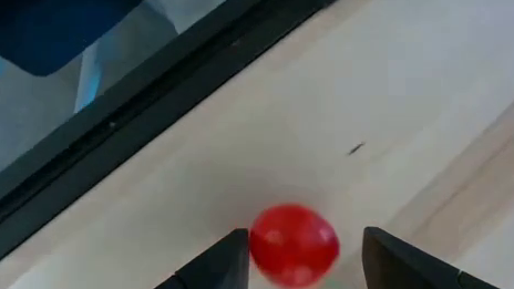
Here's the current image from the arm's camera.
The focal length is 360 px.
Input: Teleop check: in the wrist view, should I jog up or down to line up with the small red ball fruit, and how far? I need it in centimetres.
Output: 0.5 cm up
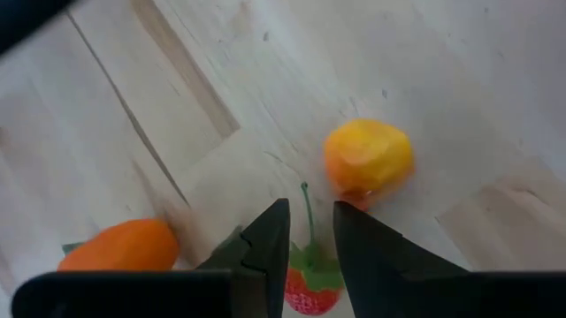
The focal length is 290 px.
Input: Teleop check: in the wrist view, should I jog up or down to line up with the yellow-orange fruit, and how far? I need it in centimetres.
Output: 2.4 cm up
